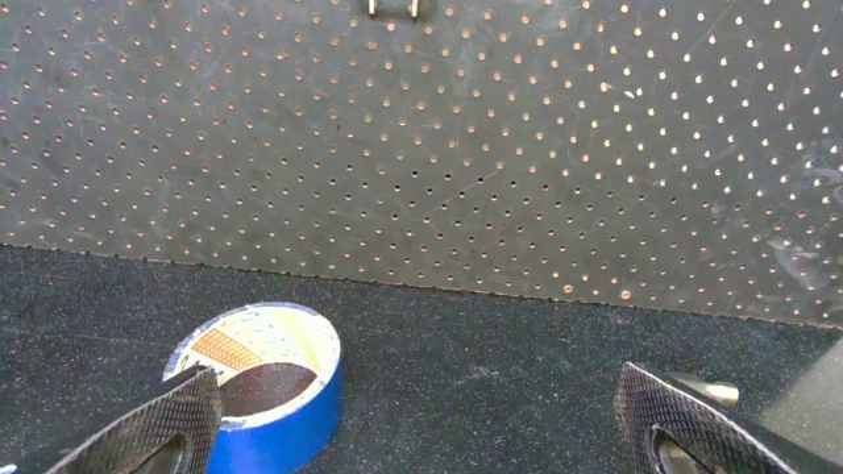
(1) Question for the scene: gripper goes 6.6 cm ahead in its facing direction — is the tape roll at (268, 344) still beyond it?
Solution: yes
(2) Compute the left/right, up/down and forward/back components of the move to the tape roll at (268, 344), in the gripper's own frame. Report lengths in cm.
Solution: left 10.2 cm, down 11.9 cm and forward 14.0 cm
